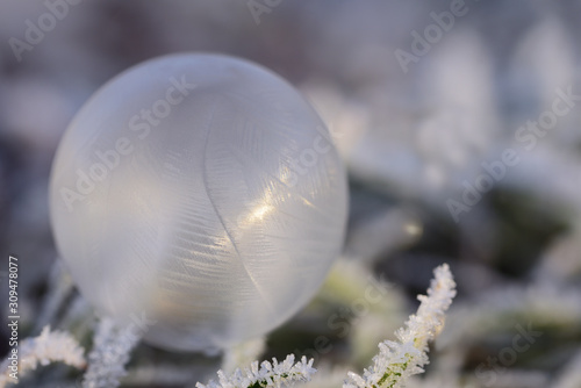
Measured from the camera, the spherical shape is 10.4 centimeters away.
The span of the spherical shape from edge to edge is 3.9 centimeters.
